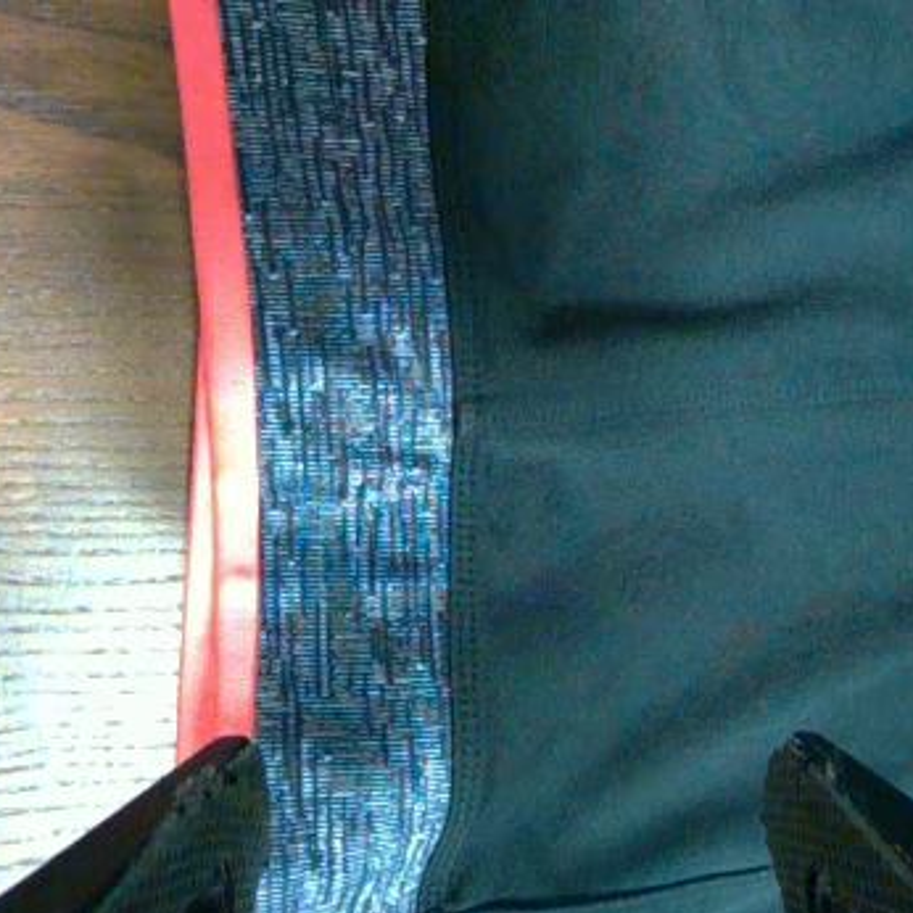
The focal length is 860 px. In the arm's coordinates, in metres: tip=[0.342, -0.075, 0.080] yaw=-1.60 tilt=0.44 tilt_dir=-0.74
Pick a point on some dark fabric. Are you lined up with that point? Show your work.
Dark fabric: pixel (903, 259)
Going straight down, the gripper lands at: (394, 587)
Error right in the picture: about 0.121 m
Error up in the picture: about 0.072 m
Picture right, in the arm's axes = (cos(yaw), sin(yaw)) = (cos(-1.60), sin(-1.60)) = (-0.029, -1.000)
Picture up, in the arm's axes = (-sin(yaw), cos(yaw)) = (1.000, -0.029)
Move = error right * picture right + error up * picture up = 0.121 * (-0.029, -1.000) + 0.072 * (1.000, -0.029) = (0.068, -0.123) m
Target = tip + move = (0.342, -0.075) + (0.068, -0.123) = (0.410, -0.198) m
Length of the move = sqrt(0.068^2 + (-0.123)^2) = 0.141 m
Lined up (within 0.02 m)? 0.141 >= 0.02, so no
